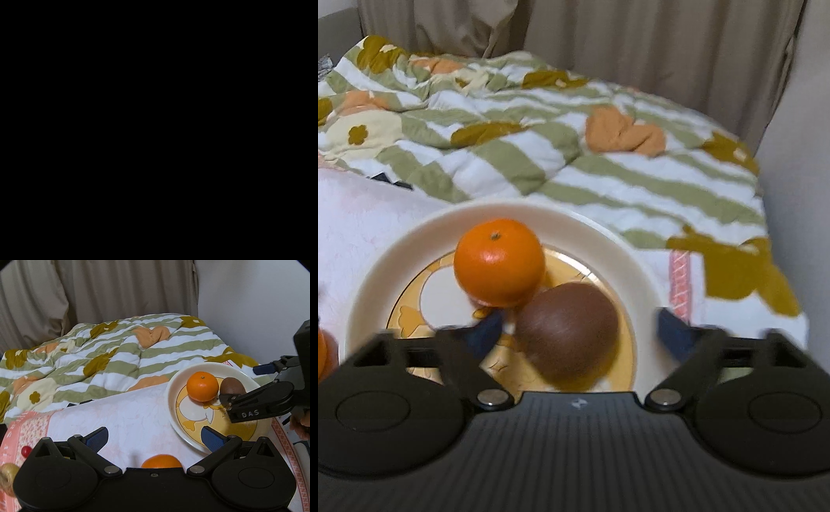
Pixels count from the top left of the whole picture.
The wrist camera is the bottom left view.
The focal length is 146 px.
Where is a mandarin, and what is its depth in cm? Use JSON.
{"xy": [202, 386], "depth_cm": 23.8}
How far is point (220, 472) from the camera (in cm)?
5.5
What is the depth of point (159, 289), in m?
1.050
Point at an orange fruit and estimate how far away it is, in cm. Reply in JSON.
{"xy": [162, 461], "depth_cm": 16.1}
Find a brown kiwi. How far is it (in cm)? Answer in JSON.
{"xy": [232, 386], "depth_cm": 23.3}
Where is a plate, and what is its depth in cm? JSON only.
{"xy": [174, 383], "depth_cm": 26.5}
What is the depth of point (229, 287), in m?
0.642
